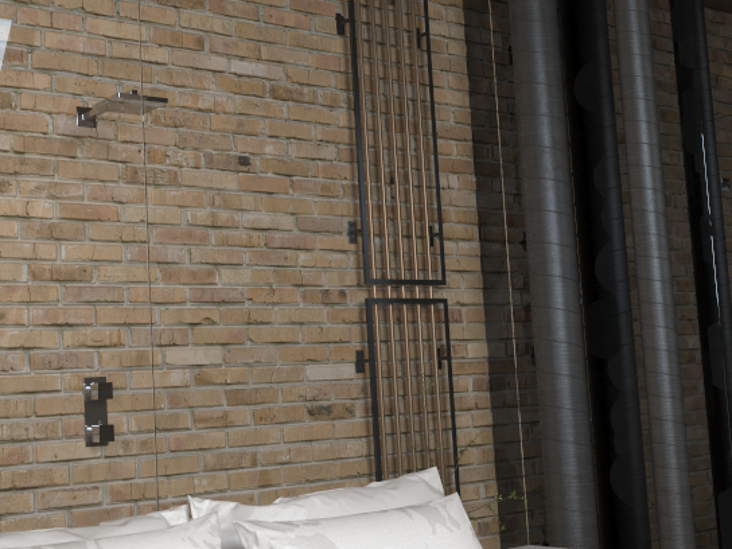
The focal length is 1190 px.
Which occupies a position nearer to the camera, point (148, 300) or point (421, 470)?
point (148, 300)

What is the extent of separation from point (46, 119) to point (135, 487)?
1.01m

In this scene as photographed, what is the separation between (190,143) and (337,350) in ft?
2.55

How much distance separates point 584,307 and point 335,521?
235cm

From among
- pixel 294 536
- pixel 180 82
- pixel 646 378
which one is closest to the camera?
pixel 294 536

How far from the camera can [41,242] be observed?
122 inches

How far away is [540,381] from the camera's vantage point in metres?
4.90

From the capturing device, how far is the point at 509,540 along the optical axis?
4.02 m

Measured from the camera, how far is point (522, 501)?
408 centimetres

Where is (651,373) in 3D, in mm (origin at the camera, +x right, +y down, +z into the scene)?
(1065, 368, 4486)

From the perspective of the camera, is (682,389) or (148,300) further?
(682,389)

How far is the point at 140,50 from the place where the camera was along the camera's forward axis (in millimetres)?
3351

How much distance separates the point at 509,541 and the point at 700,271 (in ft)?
4.43

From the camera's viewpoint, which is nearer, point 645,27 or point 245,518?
point 245,518

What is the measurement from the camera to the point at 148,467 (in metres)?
3.22

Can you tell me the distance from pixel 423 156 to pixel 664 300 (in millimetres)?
1165

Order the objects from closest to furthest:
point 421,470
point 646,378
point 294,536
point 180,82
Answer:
point 294,536, point 180,82, point 421,470, point 646,378

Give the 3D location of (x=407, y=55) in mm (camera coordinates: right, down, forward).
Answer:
(137, -731, 3986)

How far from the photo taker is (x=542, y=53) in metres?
4.98

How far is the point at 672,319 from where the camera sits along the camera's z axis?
4499mm

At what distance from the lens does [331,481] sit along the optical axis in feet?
11.8

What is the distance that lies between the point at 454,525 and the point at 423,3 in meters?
1.82

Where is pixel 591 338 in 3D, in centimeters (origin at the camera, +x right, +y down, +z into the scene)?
(94, 27, 503)
